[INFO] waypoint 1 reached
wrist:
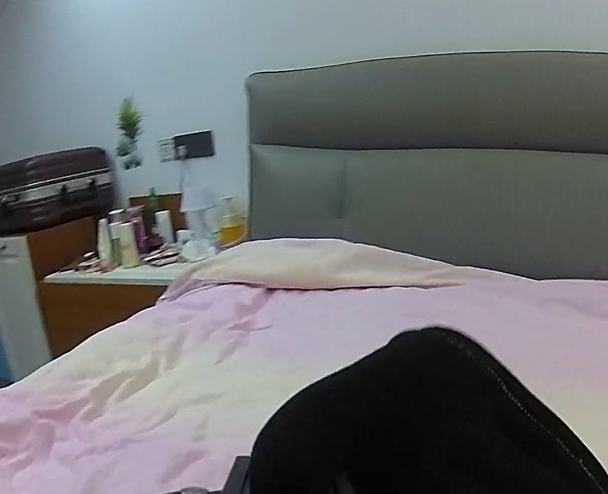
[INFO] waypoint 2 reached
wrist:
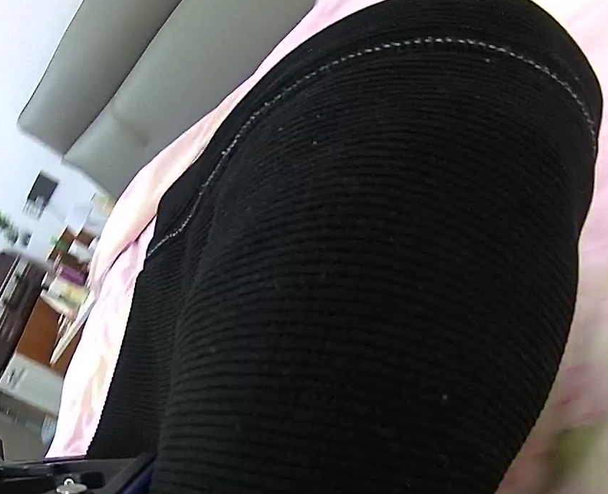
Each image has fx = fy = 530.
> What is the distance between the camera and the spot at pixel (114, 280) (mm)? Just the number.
1141
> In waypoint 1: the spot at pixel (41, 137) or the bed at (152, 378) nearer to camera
bed at (152, 378)
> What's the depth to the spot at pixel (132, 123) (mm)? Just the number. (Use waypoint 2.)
1460
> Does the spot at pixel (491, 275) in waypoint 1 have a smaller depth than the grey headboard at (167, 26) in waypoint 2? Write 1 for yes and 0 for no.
1
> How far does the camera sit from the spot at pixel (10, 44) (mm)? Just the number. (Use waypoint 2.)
1537
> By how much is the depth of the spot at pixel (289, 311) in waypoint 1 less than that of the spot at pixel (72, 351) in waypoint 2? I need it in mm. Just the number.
1019
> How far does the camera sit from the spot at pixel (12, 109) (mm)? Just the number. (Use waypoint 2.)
1725
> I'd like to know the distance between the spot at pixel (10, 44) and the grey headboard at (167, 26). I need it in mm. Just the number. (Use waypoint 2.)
695
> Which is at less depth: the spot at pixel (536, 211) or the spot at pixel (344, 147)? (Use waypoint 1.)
spot at pixel (536, 211)
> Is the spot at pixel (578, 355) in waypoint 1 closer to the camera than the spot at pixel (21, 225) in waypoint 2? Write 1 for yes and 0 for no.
1
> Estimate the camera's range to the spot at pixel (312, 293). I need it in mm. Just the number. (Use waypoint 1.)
1001
